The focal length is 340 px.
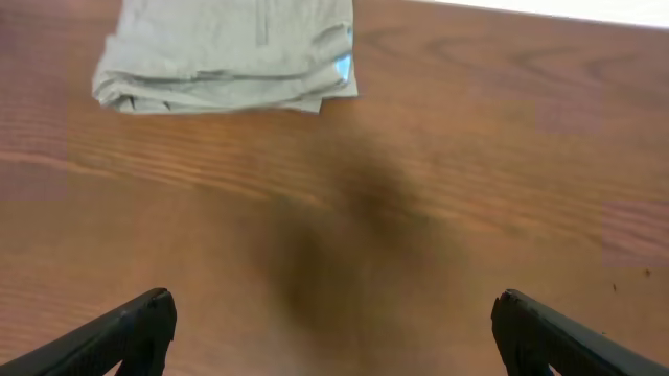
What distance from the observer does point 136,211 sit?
0.318m

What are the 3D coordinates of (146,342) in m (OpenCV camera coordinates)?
(-0.045, 0.036, 0.080)

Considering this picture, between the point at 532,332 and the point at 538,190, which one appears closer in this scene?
the point at 532,332

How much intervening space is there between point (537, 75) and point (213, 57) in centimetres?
39.3

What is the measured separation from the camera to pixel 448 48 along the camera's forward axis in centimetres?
44.0

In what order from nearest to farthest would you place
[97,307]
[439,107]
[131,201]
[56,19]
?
1. [97,307]
2. [131,201]
3. [439,107]
4. [56,19]

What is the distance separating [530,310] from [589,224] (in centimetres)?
31.7

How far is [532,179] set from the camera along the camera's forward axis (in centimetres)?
34.9

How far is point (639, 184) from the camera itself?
0.350 metres

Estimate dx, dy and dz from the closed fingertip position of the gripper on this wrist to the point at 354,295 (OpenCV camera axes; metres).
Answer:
(0.016, 0.056, 0.193)

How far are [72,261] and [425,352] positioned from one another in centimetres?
31.0

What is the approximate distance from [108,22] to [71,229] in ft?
0.982

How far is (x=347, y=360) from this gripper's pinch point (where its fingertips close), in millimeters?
196

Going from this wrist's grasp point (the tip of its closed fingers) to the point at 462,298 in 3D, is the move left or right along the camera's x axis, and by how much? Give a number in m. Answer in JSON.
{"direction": "right", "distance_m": 0.108}

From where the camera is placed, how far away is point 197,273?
29.3cm

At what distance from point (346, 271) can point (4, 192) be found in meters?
0.336

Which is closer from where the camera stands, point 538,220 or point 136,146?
point 538,220

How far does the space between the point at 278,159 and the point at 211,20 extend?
0.203 metres

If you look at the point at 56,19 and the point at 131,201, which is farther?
the point at 56,19

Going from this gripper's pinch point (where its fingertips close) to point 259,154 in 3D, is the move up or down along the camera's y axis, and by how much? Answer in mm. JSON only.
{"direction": "up", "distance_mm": 70}

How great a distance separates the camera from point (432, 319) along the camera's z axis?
281 millimetres

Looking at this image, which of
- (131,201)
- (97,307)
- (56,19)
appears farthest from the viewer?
(56,19)

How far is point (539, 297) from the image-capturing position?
0.291 meters

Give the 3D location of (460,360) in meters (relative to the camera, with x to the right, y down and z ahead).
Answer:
(0.098, 0.136, 0.266)

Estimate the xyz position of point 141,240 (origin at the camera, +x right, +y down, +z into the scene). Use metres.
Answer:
(-0.177, 0.047, 0.305)

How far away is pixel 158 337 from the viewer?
0.085 m

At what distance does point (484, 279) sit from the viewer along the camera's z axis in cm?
29.8
